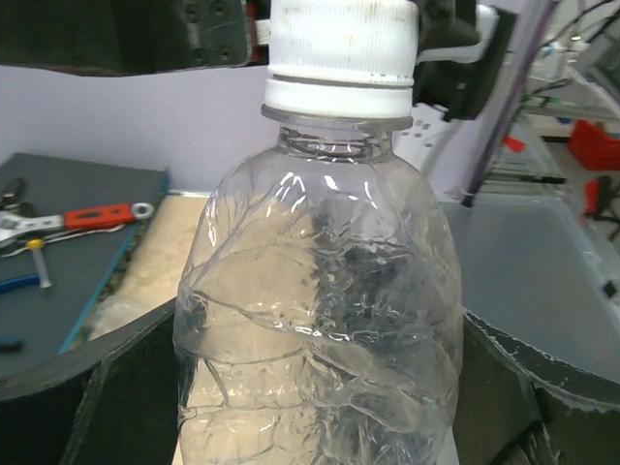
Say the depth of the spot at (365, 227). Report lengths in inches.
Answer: About 3.6 inches from the camera.
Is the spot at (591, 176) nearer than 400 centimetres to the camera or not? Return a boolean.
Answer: true
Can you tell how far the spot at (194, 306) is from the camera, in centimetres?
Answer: About 10.2 centimetres from the camera.
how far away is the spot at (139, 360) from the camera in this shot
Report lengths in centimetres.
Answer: 10.1 centimetres.
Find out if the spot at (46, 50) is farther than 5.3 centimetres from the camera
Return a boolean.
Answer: true
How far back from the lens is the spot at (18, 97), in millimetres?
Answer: Roughly 766 millimetres.
